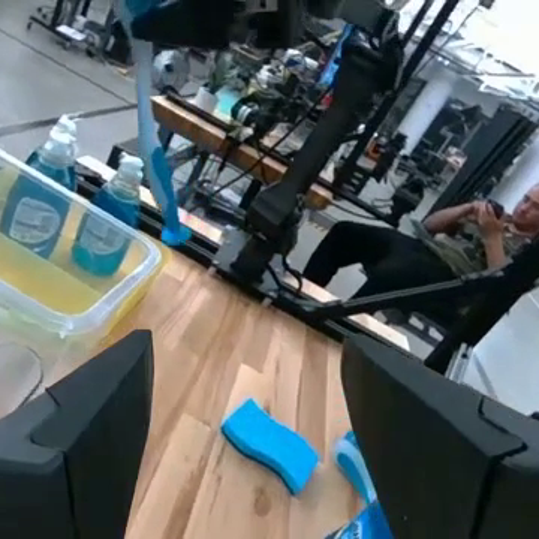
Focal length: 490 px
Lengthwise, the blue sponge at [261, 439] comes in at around 10.5 cm.
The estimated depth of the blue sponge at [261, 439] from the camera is 53.1 cm.
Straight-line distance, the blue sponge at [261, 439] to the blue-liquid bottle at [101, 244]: 27.3 cm.
